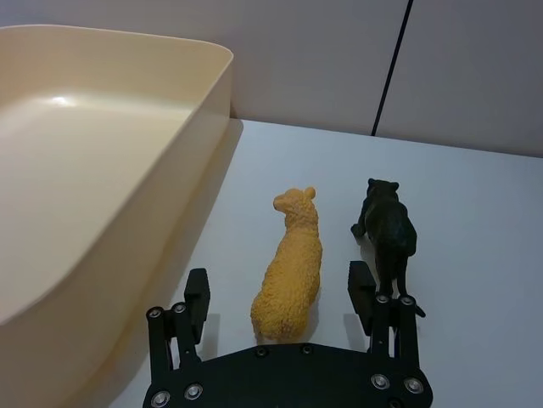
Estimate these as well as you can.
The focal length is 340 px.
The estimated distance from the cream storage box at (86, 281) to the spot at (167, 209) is 9.1 centimetres.
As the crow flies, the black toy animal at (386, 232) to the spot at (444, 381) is 9.9 centimetres.
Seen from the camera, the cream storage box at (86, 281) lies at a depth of 14.4 centimetres.
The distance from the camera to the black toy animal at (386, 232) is 19.3 centimetres.
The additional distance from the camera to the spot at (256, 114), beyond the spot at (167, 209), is 17.7 centimetres.
